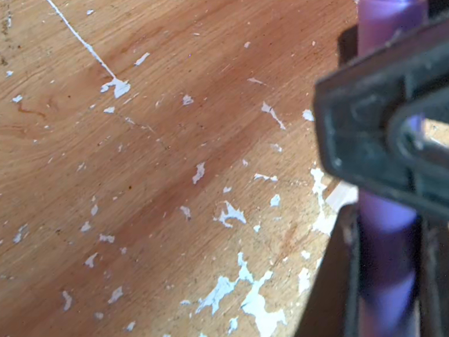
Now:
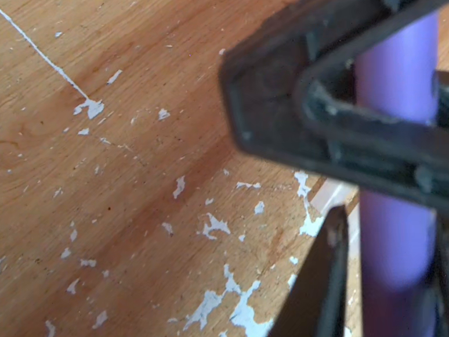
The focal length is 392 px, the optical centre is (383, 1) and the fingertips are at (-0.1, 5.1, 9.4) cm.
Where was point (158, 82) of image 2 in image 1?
[184, 68]
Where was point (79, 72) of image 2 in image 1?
[108, 51]
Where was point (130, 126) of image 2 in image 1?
[154, 109]
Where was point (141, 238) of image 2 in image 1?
[159, 219]
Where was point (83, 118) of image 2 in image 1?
[109, 96]
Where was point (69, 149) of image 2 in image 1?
[95, 125]
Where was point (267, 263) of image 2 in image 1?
[280, 255]
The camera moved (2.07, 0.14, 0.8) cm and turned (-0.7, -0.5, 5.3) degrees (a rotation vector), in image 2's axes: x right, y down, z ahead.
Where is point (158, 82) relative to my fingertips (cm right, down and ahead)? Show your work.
Match in image 1: (184, 68)
Lens distortion: small
With the camera's turn undone = (184, 68) rotated by (0.7, 0.5, -5.3) degrees = (195, 81)
Shift in x = 195 - 158 = 37 px
Pixels from centre = 195 - 383 = -188 px
Depth = (focal length * move right - pixels from centre * move ahead) / shift = (392 * 2.07 - (-188) * 0.8) / 37 = (811.44 - (-150.4)) / 37 = 961.84 / 37 = 26.0 cm
Right of the camera ~ -15.0 cm
Down from the camera ~ 5.0 cm
Offset = (right, down, depth) - fingertips = (-15.0, 5.0, 26.0) - (-0.1, 5.1, 9.4) = (-14.9, -0.1, 16.6) cm
If I closed now, would that point be between the fingertips? no
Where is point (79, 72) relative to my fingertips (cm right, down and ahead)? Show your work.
Match in image 1: (108, 51)
Lens distortion: small
With the camera's turn undone = (108, 51) rotated by (0.7, 0.5, -5.3) degrees = (119, 71)
Shift in x = 119 - 79 = 40 px
Pixels from centre = 119 - 383 = -264 px
Depth = (focal length * move right - pixels from centre * move ahead) / shift = (392 * 2.07 - (-264) * 0.8) / 40 = (811.44 - (-211.2)) / 40 = 1022.64 / 40 = 25.6 cm
Right of the camera ~ -20.0 cm
Down from the camera ~ 4.4 cm
Offset = (right, down, depth) - fingertips = (-20.0, 4.4, 25.6) - (-0.1, 5.1, 9.4) = (-19.9, -0.7, 16.2) cm
If I closed now, would that point be between the fingertips? no
